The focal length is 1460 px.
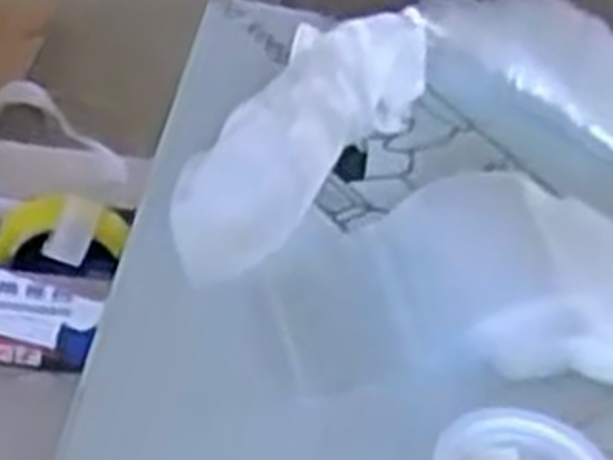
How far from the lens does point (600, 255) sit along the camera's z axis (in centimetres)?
52.2

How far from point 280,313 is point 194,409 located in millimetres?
51

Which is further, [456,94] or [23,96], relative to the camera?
[23,96]

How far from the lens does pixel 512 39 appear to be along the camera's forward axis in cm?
60.9

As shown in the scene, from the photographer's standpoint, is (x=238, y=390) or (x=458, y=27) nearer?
(x=238, y=390)

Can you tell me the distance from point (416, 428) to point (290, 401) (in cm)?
4.3

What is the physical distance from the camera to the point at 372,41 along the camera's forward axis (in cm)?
57.8

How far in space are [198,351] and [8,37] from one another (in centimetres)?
92.1

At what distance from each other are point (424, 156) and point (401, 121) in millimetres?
17

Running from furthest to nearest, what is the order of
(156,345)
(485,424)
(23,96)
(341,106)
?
1. (23,96)
2. (341,106)
3. (156,345)
4. (485,424)

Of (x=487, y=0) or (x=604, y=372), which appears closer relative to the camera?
(x=604, y=372)

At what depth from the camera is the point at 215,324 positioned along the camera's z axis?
507 millimetres

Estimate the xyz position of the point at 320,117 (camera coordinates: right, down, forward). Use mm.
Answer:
(5, -42, 552)

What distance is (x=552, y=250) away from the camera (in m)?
0.525

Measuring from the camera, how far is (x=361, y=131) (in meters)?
0.582

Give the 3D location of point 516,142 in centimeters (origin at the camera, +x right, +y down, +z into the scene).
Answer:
(8.4, -3.5, 59.7)

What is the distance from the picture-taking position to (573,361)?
1.597 ft

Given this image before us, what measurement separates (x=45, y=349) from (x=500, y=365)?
63.5 cm

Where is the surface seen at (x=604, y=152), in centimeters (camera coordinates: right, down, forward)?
(11.7, -3.1, 58.5)

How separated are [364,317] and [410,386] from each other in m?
0.034

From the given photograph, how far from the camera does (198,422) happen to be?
480mm

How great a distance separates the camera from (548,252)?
524 mm

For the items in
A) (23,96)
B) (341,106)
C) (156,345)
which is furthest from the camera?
(23,96)
